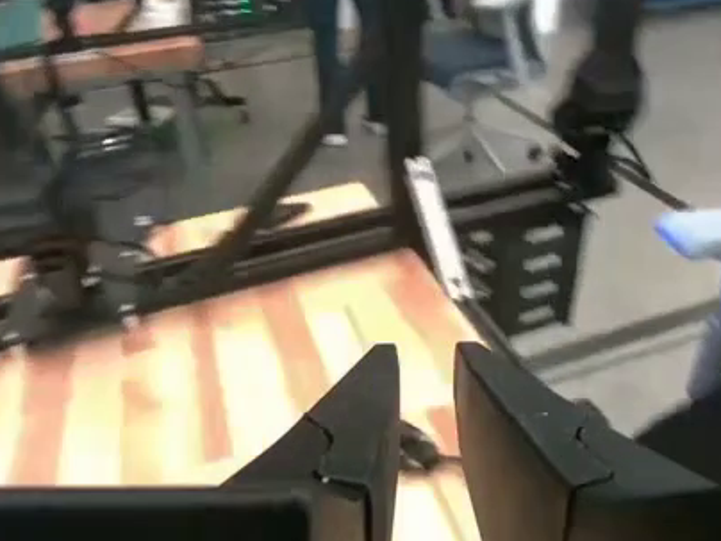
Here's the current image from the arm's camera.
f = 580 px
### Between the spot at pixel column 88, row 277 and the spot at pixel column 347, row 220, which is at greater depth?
the spot at pixel column 347, row 220

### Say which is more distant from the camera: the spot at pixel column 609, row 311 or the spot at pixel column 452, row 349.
the spot at pixel column 609, row 311

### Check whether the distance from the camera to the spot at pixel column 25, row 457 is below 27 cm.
no

